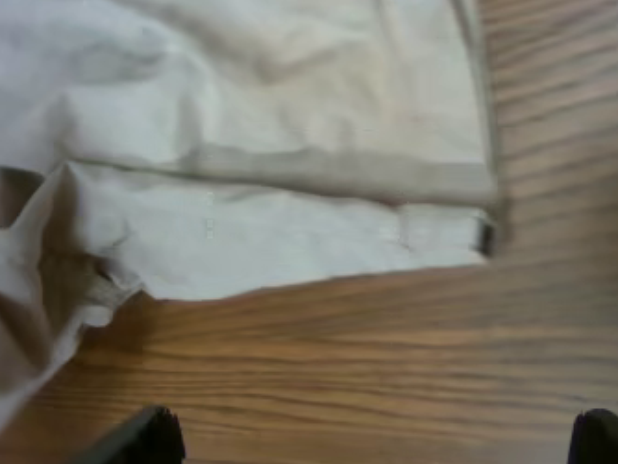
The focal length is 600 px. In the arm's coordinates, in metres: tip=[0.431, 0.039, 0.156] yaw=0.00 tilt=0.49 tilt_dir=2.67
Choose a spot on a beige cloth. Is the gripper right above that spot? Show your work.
Beige cloth: pixel (184, 84)
Going straight down, the gripper lands at: (550, 231)
Error right in the image ≈ -0.175 m
Error up in the image ≈ 0.057 m
Image right, in the arm's axes = (cos(yaw), sin(yaw)) = (cos(0.00), sin(0.00)) = (1.000, 0.000)
Image up, in the arm's axes = (-sin(yaw), cos(yaw)) = (0.000, 1.000)
Move = error right × image right + error up × image up = -0.175 × (1.000, 0.000) + 0.057 × (0.000, 1.000) = (-0.175, 0.057) m
Goal = tip + move = (0.431, 0.039) + (-0.175, 0.057) = (0.256, 0.096) m
Distance to move = √((-0.175)² + 0.057²) = 0.184 m
Lined up (within 0.02 m)? 0.184 ≥ 0.02, so no
